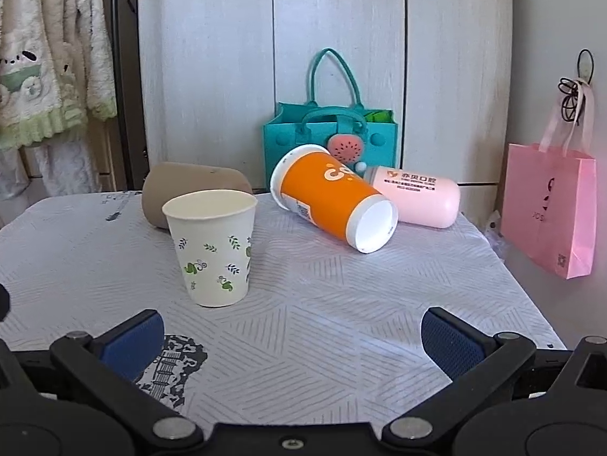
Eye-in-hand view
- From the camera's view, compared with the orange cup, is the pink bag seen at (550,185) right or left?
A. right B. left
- A.
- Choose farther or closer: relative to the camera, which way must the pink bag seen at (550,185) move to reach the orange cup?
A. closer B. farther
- A.
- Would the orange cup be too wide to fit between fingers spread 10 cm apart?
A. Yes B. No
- B.
